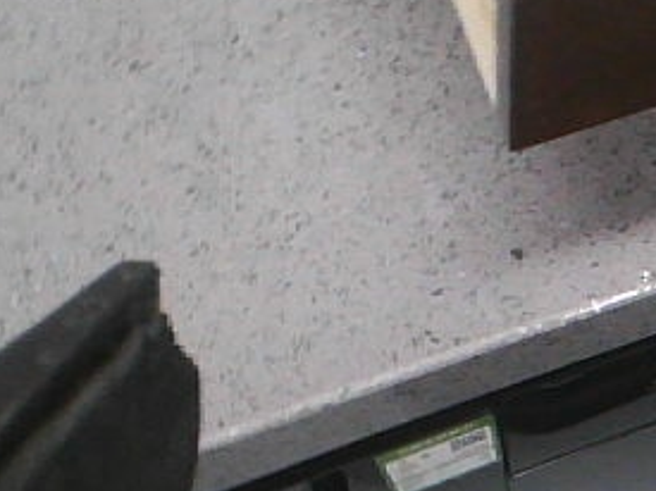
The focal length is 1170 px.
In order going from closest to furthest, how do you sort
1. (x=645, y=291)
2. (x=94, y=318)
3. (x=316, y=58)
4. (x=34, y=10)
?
(x=94, y=318)
(x=645, y=291)
(x=316, y=58)
(x=34, y=10)

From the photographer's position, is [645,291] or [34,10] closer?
[645,291]

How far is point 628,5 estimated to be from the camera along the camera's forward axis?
19.0 cm

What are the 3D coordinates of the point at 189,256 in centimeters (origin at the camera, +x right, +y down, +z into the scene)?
(-4.0, 0.3, 35.7)

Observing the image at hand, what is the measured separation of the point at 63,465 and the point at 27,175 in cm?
29.7

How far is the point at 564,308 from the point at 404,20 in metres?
0.111

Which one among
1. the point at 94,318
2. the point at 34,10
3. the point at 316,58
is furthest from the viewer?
the point at 34,10

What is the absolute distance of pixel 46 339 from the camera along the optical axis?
9.6 centimetres

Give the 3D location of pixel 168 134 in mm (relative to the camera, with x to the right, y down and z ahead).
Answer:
(-50, -35, 375)

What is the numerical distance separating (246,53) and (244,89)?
1.4 centimetres

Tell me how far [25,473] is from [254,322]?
259 millimetres

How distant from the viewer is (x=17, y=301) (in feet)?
1.178

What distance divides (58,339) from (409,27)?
0.294 meters

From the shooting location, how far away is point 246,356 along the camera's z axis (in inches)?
13.46

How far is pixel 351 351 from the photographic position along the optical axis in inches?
13.27

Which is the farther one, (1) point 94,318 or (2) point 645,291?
(2) point 645,291

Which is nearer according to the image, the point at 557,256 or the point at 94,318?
the point at 94,318

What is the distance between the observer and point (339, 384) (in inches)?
13.18

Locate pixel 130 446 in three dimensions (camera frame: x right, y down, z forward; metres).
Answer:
(-0.016, 0.016, 0.103)

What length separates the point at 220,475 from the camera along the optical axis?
1.173ft

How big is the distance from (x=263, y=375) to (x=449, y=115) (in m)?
0.095

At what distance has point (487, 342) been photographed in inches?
13.15

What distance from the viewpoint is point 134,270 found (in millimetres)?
107
